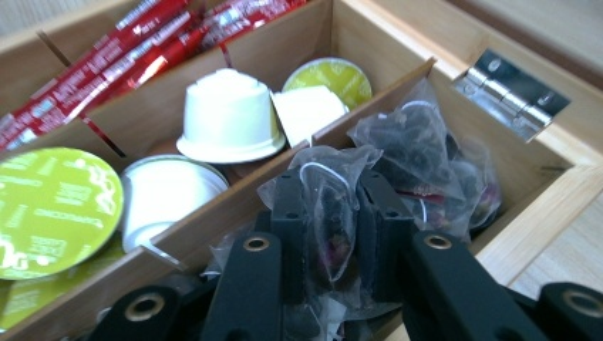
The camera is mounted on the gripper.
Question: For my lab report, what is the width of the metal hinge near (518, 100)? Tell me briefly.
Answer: 2.1 cm wide.

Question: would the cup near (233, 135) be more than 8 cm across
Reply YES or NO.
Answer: NO

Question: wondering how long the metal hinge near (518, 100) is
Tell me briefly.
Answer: around 3.7 cm

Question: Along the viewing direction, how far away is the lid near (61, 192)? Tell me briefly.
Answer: Estimated at 12.0 cm.

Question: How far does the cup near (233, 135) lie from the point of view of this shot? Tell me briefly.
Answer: Maybe 13.5 cm.

